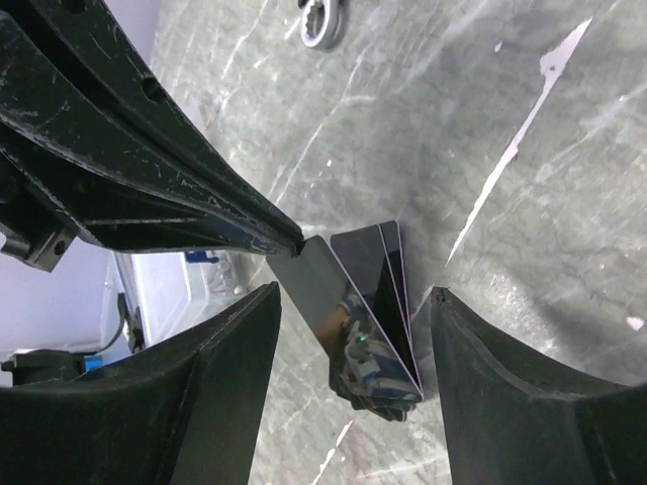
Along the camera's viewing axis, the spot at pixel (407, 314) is 20.2 centimetres out.
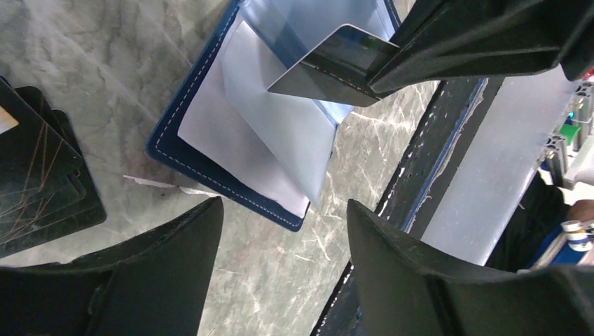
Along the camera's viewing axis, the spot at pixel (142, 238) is 9.2 centimetres out.
